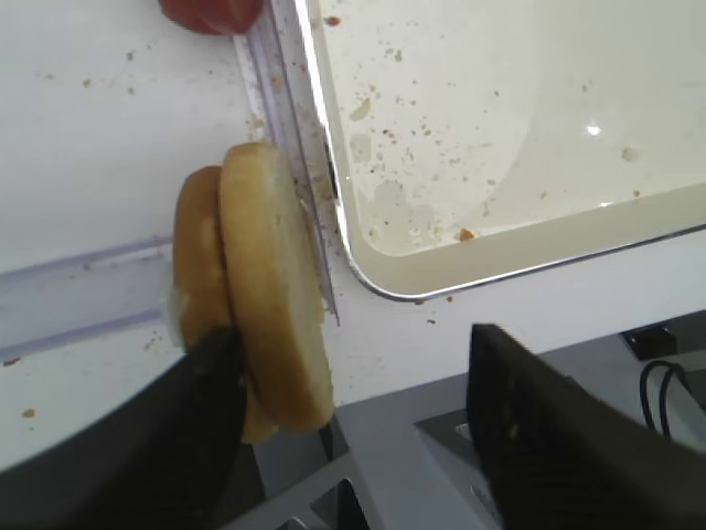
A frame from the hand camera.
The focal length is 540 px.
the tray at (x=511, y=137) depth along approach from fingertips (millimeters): 125
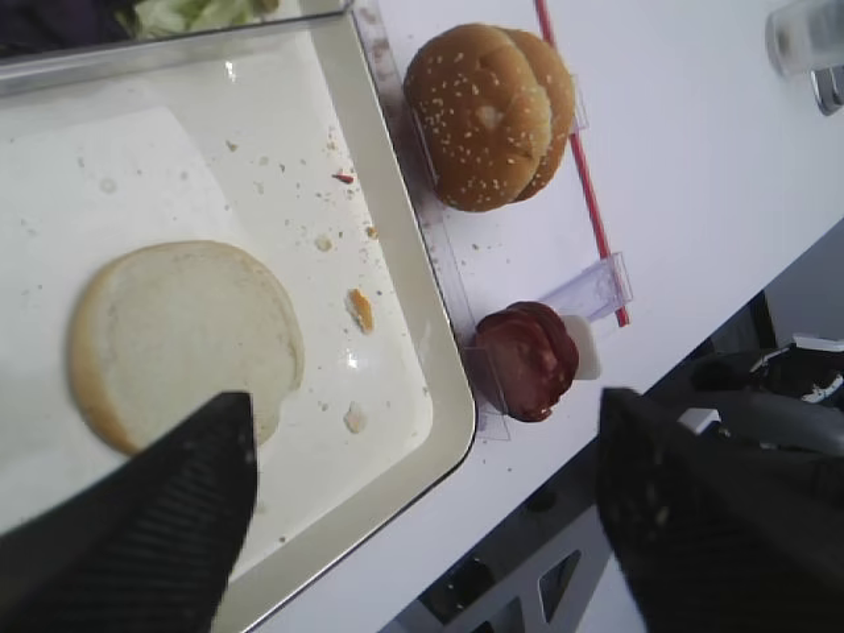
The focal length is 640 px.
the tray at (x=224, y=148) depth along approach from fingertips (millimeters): 186
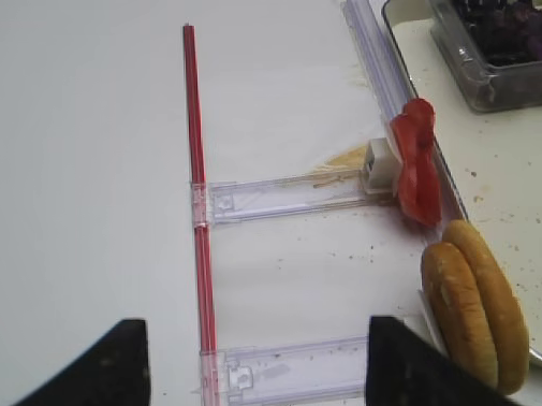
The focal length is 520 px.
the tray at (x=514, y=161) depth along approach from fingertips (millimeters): 297
